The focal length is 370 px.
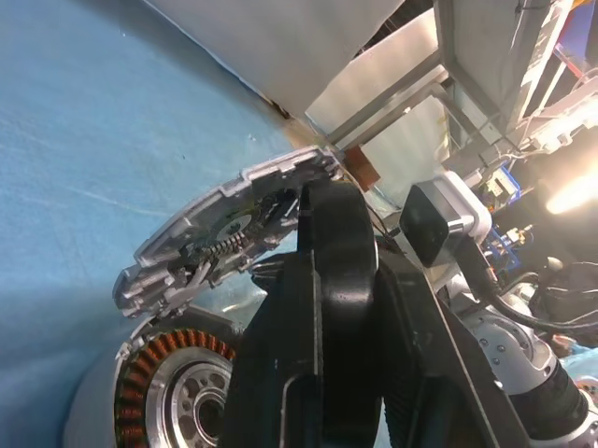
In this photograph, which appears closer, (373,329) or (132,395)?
(373,329)

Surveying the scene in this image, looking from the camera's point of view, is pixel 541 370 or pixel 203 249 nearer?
pixel 203 249

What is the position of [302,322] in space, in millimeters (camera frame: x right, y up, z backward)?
(0, -17, -65)

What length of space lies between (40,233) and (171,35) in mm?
495

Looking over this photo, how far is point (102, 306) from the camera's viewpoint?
0.17m

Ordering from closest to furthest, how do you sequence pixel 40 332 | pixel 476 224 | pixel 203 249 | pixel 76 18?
1. pixel 203 249
2. pixel 40 332
3. pixel 476 224
4. pixel 76 18

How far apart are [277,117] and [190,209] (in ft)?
2.56

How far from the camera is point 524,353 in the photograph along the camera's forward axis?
0.27 meters

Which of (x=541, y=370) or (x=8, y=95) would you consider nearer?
(x=8, y=95)

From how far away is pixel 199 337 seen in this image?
15.7 cm

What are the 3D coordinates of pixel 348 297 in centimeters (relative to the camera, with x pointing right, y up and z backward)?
(1.0, -1.5, -7.9)

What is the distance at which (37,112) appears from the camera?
22.2 cm

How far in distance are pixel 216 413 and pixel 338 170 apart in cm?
10.9

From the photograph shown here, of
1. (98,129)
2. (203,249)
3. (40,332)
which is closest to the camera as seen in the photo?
(203,249)

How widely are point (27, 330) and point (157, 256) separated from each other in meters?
0.09

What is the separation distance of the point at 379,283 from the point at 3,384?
0.13 meters

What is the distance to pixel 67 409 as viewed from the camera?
13.6 cm

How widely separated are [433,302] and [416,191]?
15.8 cm

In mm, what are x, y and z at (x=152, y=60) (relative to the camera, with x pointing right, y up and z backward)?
(-176, 199, -433)

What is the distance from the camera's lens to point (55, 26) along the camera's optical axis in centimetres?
30.2

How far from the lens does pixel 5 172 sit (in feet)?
0.58

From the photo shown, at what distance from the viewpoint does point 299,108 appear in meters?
0.93

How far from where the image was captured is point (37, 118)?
0.718 feet
